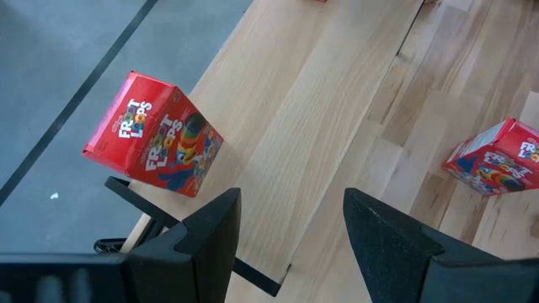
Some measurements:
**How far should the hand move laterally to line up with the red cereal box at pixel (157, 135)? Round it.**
Left: 9 cm

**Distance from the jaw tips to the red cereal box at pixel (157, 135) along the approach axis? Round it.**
9 cm

